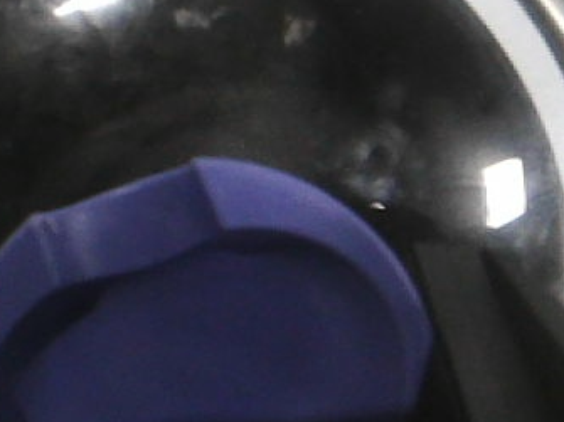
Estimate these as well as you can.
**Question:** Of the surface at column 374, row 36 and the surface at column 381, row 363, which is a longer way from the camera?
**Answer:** surface at column 374, row 36

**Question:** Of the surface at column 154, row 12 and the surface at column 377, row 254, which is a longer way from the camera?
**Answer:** surface at column 154, row 12

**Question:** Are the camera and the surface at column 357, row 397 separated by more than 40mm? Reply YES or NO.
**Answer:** YES.

